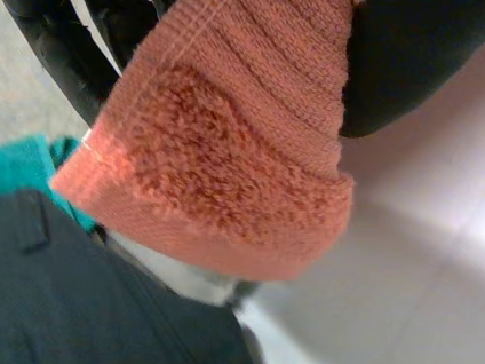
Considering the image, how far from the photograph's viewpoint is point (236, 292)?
0.796ft

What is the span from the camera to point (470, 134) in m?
0.201

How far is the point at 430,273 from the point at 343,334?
46 millimetres

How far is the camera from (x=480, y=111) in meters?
0.203

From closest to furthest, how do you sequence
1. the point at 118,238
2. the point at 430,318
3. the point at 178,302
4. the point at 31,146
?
the point at 430,318 → the point at 178,302 → the point at 118,238 → the point at 31,146

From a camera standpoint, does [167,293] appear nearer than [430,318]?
No

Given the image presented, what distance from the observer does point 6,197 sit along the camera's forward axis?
0.827ft

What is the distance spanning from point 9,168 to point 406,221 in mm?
259

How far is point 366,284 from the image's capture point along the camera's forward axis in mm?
204

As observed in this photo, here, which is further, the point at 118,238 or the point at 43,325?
the point at 118,238

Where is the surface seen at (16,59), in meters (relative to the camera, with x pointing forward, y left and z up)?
(0.560, 0.291, 0.158)

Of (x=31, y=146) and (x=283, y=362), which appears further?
(x=31, y=146)

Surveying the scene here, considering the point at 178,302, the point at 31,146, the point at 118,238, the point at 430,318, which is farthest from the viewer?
the point at 31,146

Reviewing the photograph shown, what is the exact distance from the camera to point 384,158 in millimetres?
225

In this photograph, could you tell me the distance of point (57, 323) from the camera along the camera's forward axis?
0.655ft

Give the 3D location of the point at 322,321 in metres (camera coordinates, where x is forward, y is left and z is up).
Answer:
(0.209, -0.036, -0.063)

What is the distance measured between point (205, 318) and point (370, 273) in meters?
0.079

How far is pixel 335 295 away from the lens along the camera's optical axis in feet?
0.693

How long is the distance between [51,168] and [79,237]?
10.8cm

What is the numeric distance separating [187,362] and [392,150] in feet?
0.454

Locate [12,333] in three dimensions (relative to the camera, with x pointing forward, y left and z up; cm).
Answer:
(20.1, 10.3, -6.8)

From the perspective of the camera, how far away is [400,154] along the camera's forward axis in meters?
0.220

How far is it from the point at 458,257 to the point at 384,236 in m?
0.034
